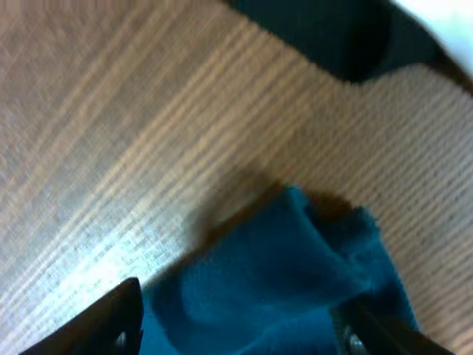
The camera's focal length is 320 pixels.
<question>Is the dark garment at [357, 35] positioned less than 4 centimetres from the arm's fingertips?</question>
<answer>No</answer>
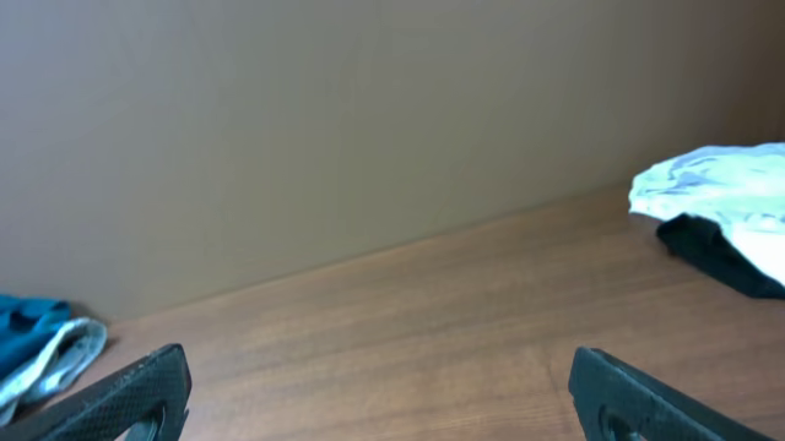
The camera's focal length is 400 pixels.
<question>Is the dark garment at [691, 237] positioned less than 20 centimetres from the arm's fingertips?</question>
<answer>No</answer>
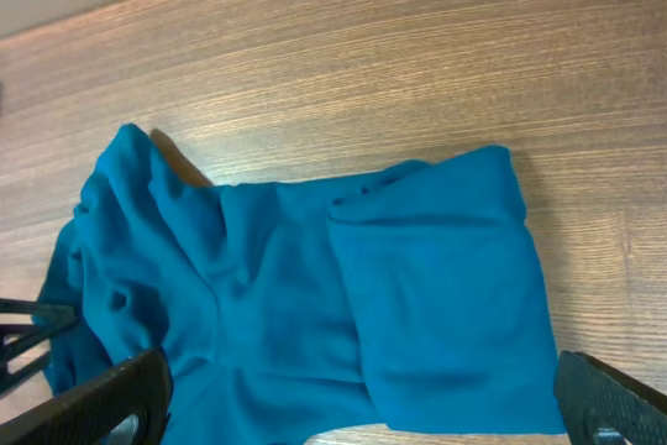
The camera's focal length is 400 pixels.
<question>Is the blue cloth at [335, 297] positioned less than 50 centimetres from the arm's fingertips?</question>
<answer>Yes</answer>
